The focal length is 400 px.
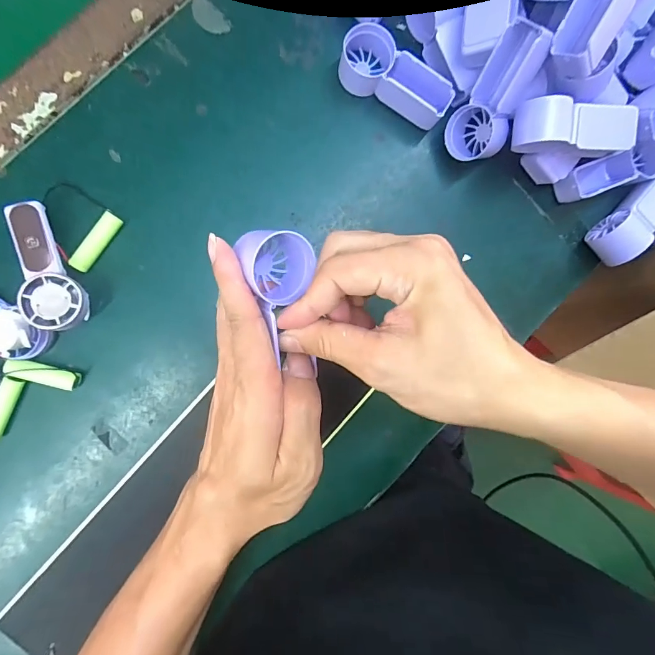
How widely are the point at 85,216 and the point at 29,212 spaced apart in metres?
0.036

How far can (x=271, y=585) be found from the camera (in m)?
0.307

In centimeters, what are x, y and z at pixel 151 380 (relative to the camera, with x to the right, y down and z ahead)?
(-14.4, 4.3, 32.6)

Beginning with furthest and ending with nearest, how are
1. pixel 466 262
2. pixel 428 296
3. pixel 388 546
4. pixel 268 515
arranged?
pixel 466 262, pixel 388 546, pixel 268 515, pixel 428 296

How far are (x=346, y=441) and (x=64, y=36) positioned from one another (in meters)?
0.388

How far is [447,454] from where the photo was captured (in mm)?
508

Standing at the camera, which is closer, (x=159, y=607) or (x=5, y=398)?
(x=159, y=607)

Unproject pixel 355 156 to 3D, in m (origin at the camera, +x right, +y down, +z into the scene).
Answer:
(0.023, -0.143, 0.333)

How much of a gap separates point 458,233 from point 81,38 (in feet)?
1.108

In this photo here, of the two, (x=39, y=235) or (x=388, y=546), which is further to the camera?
(x=388, y=546)

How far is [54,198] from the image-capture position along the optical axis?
30.5 cm

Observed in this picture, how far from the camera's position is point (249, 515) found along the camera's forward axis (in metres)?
0.226

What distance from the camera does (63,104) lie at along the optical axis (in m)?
0.304

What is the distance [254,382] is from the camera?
20.4cm

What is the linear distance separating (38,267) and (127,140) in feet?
0.391

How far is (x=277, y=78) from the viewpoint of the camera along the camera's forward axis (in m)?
0.323

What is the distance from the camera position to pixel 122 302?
12.59 inches

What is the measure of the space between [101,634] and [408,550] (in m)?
0.215

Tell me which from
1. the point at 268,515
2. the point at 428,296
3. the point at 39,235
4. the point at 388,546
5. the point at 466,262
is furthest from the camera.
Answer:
the point at 466,262

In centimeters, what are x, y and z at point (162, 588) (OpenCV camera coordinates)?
(-9.7, 15.4, 23.6)

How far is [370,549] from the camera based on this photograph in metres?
0.316

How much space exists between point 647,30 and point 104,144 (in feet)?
1.481

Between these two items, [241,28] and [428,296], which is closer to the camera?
[428,296]
